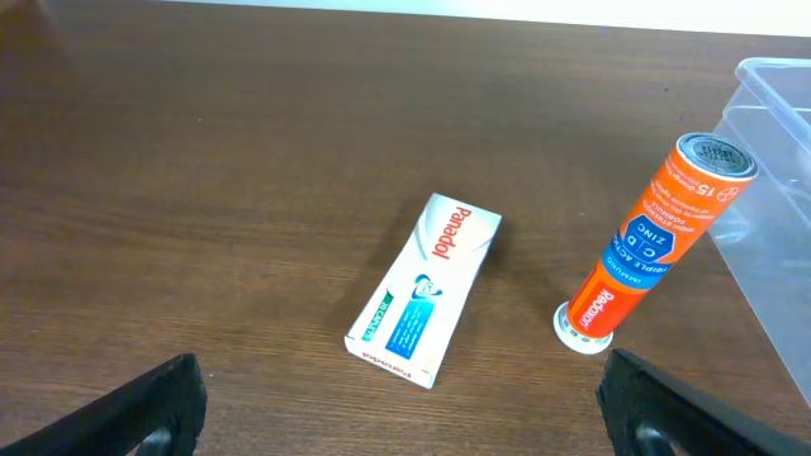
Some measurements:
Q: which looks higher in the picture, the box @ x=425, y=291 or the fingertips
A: The box @ x=425, y=291
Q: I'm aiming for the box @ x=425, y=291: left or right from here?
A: Right
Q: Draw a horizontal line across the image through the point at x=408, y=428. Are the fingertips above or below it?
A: Above
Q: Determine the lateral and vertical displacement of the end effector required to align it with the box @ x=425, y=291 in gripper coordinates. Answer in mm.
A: Right by 11 mm; down by 62 mm
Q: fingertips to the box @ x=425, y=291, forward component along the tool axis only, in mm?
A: Approx. 122 mm
